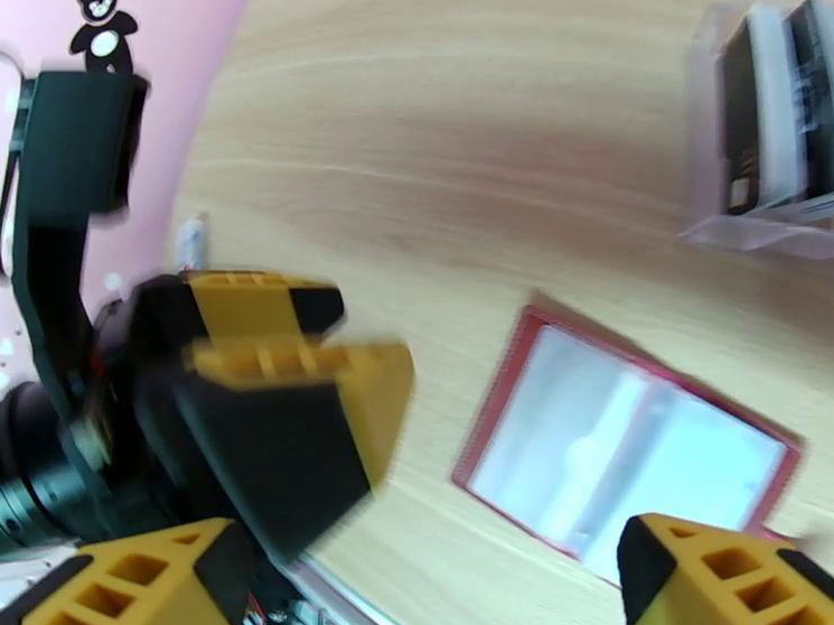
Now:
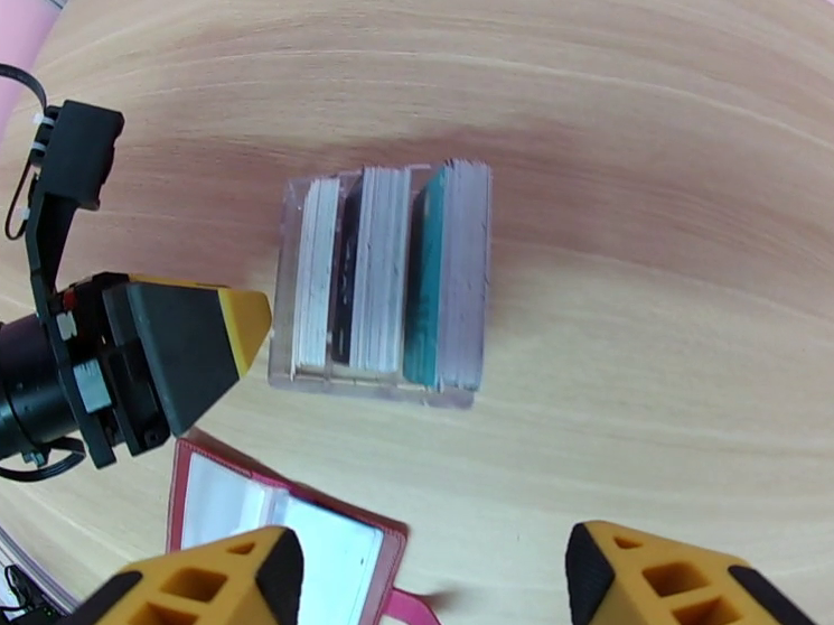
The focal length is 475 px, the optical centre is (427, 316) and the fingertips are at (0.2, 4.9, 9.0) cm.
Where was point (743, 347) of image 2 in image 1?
out of view
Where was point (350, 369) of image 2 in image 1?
[821, 207]
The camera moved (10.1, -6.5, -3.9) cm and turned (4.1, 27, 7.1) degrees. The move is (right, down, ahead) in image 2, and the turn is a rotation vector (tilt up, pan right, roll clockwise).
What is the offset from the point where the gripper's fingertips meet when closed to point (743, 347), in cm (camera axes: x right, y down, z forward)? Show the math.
Match in image 1: out of view, so can't triangulate
Depth by eye ≈ 22.4 cm
Right of the camera ≈ 18.2 cm
Down from the camera ≈ 1.8 cm
Offset = (right, down, depth) − fingertips = (18.2, 1.8, 22.4) − (0.2, 4.9, 9.0) = (18.0, -3.1, 13.4) cm
Between the fingers? no
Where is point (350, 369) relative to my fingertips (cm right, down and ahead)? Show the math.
Match in image 1: (821, 207)
Lens distortion: too large to triangulate
Depth by eye ≈ 20.6 cm
Right of the camera = (x − centre x) × depth / focal length = (350 − 427) × 20.6 / 475 = -3.3 cm
Down from the camera = (y − centre y) × depth / focal length = (369 − 316) × 20.6 / 475 = 2.3 cm
Offset = (right, down, depth) − fingertips = (-3.3, 2.3, 20.6) − (0.2, 4.9, 9.0) = (-3.5, -2.6, 11.6) cm
Between the fingers? no
